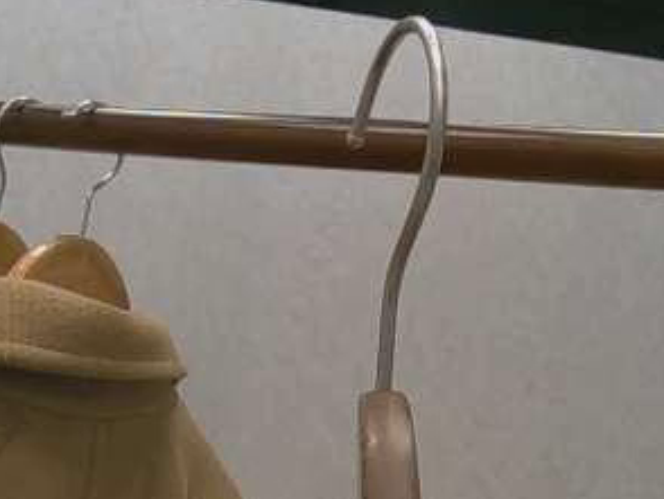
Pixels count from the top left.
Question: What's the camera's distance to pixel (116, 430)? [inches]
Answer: 17.6 inches.

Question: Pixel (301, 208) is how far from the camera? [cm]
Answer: 197.2 centimetres.

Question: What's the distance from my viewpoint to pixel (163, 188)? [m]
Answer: 1.964 metres.

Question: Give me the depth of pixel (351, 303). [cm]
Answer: 193.8 centimetres.

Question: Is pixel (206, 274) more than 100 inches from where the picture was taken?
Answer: No.

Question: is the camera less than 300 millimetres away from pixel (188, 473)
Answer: No.

